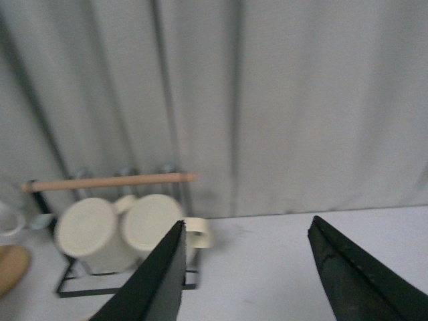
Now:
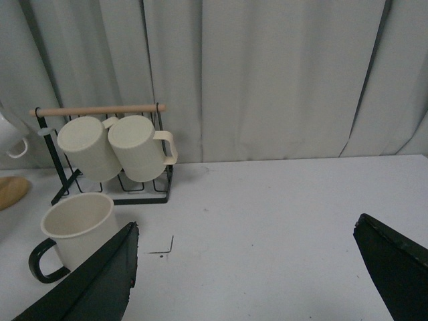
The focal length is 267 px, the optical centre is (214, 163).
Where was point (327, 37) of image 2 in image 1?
[407, 76]
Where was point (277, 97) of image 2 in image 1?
[332, 149]
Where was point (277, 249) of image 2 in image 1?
out of view
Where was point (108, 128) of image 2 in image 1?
[120, 215]
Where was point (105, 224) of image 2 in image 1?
out of view
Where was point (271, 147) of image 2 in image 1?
[319, 200]
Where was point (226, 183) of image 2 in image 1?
[267, 253]
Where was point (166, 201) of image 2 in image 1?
[196, 288]
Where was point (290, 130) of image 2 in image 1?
[344, 182]
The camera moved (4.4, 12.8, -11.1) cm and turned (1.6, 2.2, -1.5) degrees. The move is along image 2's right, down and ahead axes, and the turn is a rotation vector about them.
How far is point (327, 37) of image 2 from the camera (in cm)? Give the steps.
In image 1: (407, 76)
Lens distortion: small
Corrected for the turn = (407, 76) rotated by (-1.6, -2.2, 1.5) degrees = (392, 91)
Disparity in x = 392 - 327 = 65 px
Pixels from centre = 392 - 214 = 178 px
Depth = (focal length × move right - pixels from centre × move ahead) / disparity = (267 × 4.4 - 178 × (-11.1)) / 65 = (1174.8 - (-1975.8)) / 65 = 3150.6 / 65 = 48.5 cm
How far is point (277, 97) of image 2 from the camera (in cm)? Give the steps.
In image 1: (332, 149)
Lens distortion: small
Corrected for the turn = (332, 149) rotated by (-1.6, -2.2, 1.5) degrees = (320, 160)
Disparity in y = 160 - 97 = 63 px
Pixels from centre = 160 - 163 = -3 px
Depth = (focal length × move down - pixels from centre × move ahead) / disparity = (267 × 12.8 - (-3) × (-11.1)) / 63 = (3417.6 - 33.3) / 63 = 3384.3 / 63 = 53.7 cm
